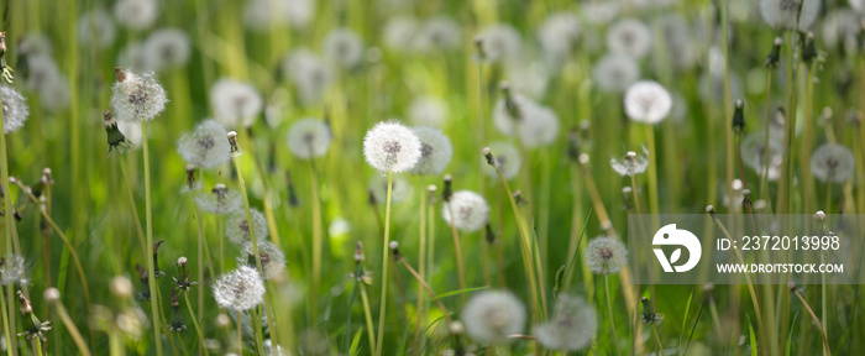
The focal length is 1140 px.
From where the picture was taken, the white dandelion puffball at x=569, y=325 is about 822mm away.
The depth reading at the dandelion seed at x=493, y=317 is 828mm.
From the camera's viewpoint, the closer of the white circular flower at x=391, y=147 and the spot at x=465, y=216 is the white circular flower at x=391, y=147.
